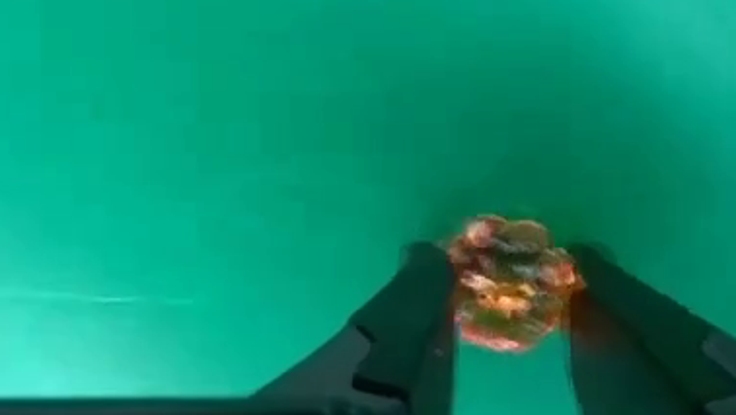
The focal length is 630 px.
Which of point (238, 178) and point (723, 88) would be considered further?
point (238, 178)

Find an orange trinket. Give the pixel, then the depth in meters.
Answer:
(505,279), 0.097 meters

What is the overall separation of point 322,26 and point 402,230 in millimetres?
35

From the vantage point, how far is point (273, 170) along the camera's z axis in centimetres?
10.5

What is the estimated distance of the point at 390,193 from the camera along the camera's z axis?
10.2 cm

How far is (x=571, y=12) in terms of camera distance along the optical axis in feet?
0.287

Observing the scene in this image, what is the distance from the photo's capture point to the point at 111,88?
0.355 ft

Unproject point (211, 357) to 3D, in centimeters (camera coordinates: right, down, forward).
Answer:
(-2.7, 2.6, 11.8)

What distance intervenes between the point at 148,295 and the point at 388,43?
0.061m

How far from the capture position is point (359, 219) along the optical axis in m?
0.104

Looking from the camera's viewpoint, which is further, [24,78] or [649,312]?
[24,78]

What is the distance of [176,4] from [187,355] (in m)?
0.060

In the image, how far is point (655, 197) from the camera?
0.301 feet

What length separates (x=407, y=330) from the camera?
74 millimetres

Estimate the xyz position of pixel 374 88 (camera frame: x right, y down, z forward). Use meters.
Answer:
(0.001, -0.019, 0.098)

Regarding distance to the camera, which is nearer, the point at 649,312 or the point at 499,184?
the point at 649,312

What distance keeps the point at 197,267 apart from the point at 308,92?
3.7 cm

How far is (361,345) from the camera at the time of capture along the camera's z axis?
70 mm
